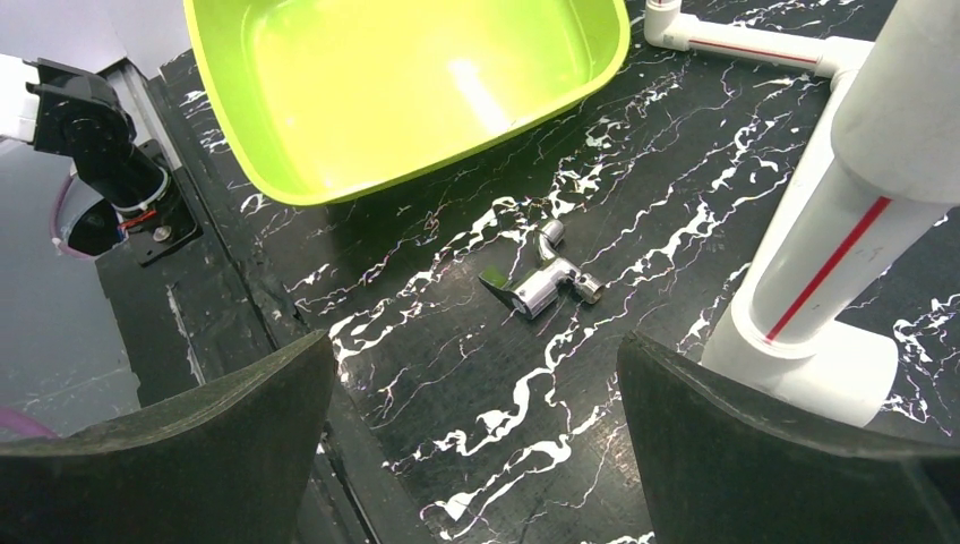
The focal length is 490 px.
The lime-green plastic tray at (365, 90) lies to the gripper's left.
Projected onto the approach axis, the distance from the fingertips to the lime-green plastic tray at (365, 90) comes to 351 mm.
